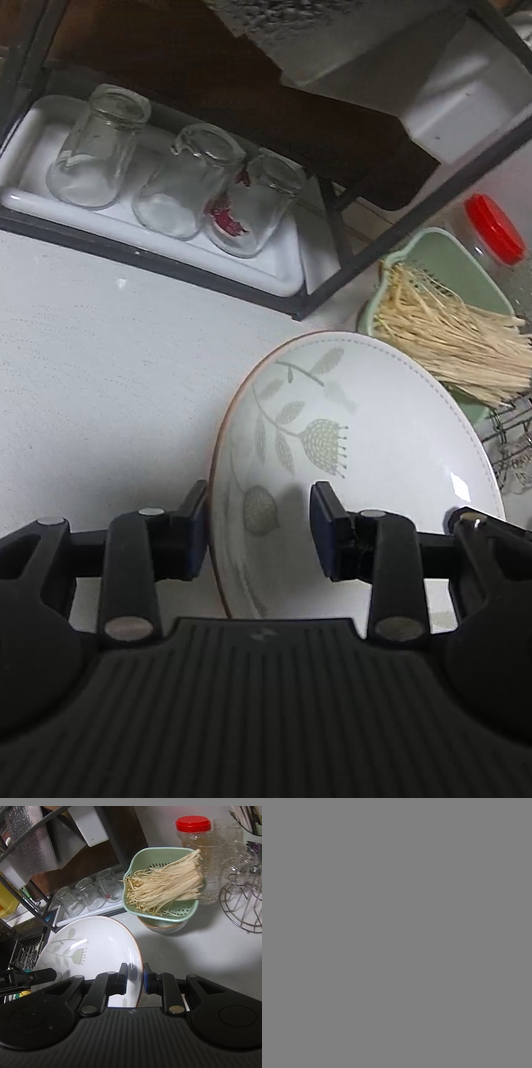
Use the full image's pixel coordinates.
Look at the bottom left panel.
Q1. Work out whether the spot at pixel x=12, y=944 or the colander at x=171, y=911 is the more distant one.
A1. the spot at pixel x=12, y=944

Q2. Work out whether the spot at pixel x=76, y=891 or the jar at x=193, y=823 is the more distant one.
A2. the spot at pixel x=76, y=891

Q3. Work out whether the spot at pixel x=252, y=930 or the spot at pixel x=84, y=861 is the more distant one.
A3. the spot at pixel x=84, y=861

Q4. What is the distance between the camera and the spot at pixel x=144, y=922?
A4. 10.4 inches

Q5. What depth does the camera see the spot at pixel x=210, y=913 at?
A5. 11.9 inches

Q6. What's the distance from my viewpoint to the spot at pixel x=249, y=896?
A6. 11.2 inches

